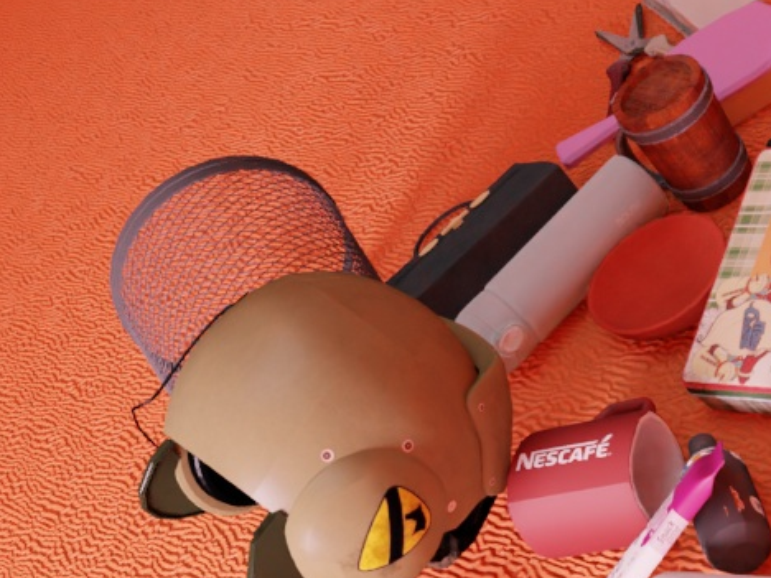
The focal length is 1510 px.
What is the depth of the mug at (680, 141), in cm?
124.0
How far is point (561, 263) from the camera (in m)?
1.208
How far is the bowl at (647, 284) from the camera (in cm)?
117.8
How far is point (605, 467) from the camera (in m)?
1.008
